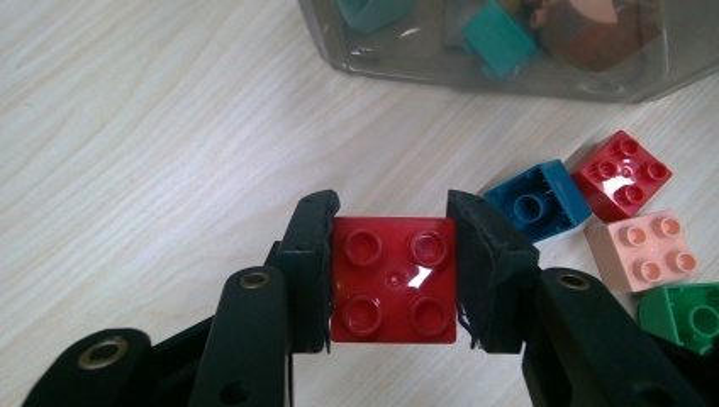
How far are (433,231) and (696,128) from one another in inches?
7.84

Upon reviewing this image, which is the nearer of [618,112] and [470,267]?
[470,267]

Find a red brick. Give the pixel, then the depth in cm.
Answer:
(390,280), 9.4 cm

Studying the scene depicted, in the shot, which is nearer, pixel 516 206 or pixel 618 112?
pixel 516 206

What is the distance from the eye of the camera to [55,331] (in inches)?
7.35

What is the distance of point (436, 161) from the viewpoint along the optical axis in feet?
0.649

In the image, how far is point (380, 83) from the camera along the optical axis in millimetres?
208

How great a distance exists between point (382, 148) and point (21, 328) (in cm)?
20.9

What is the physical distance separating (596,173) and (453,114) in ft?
0.248

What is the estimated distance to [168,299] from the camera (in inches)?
7.40

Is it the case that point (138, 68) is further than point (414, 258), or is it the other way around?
point (138, 68)

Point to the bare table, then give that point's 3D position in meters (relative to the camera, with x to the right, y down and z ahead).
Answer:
[155,128], at (-0.115, -0.043, 0.207)

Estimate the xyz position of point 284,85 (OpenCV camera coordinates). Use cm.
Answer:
(-4.3, -6.7, 20.9)

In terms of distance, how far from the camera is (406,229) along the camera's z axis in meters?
0.094

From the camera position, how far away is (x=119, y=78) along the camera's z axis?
0.701 feet

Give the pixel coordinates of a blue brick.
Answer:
(536, 202)

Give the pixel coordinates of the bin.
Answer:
(511,72)

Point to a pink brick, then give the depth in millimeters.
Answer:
(641, 250), 167 millimeters

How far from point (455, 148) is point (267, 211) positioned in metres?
0.106

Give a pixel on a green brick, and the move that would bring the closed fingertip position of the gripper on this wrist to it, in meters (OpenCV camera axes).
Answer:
(687, 316), offset (0.133, 0.041, 0.045)

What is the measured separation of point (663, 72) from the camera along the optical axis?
0.592 feet

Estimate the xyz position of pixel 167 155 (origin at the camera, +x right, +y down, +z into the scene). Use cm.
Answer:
(-10.7, -2.7, 20.4)

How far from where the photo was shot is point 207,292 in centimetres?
18.8
